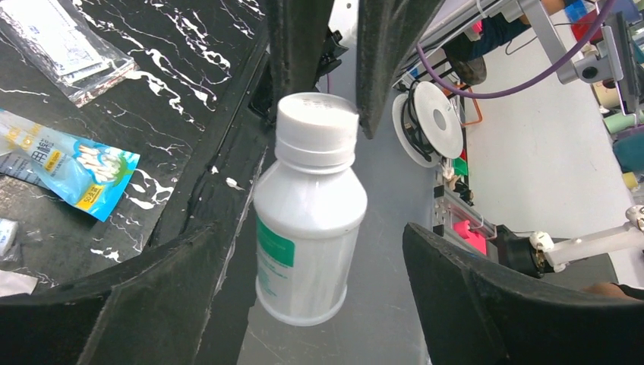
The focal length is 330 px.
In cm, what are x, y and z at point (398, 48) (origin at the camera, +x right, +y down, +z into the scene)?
(3.2, -5.3, 12.7)

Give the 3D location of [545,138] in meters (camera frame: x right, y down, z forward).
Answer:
(1.648, -0.336, 2.332)

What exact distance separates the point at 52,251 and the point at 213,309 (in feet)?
0.571

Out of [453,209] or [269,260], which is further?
[453,209]

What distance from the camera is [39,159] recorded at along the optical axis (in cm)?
29.6

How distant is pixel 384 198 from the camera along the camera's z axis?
66.8cm

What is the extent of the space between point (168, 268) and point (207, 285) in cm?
3.6

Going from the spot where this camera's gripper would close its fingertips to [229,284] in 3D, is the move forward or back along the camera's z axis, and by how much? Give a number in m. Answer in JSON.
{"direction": "forward", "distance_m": 0.261}

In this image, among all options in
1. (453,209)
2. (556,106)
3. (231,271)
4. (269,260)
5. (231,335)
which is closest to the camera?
(269,260)

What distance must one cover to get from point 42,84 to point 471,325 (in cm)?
44.7

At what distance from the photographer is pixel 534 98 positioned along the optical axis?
99.72 inches

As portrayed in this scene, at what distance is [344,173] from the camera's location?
11.5cm

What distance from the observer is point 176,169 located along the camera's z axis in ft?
1.351

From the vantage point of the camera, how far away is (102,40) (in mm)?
393

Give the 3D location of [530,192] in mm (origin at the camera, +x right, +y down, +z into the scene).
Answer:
(1484, 49, 2253)

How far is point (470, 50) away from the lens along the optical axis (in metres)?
1.367

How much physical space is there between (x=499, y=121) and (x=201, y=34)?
2799 mm

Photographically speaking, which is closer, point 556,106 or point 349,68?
point 349,68

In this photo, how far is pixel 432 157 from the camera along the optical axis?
2.717ft

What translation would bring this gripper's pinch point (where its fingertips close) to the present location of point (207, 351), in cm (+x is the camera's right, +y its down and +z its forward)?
(-12.1, 17.1, 22.1)

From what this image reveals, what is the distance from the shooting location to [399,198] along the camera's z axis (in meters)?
0.700

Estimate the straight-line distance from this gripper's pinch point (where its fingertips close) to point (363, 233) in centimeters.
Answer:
46.1

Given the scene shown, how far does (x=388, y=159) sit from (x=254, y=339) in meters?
0.462

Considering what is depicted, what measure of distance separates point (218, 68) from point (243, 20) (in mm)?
129

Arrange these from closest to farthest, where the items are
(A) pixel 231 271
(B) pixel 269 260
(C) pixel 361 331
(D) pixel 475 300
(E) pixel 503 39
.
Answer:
(D) pixel 475 300 < (B) pixel 269 260 < (A) pixel 231 271 < (C) pixel 361 331 < (E) pixel 503 39

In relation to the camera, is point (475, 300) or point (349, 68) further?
point (349, 68)

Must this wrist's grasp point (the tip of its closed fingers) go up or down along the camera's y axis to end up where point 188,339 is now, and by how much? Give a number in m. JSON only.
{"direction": "down", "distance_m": 0.032}
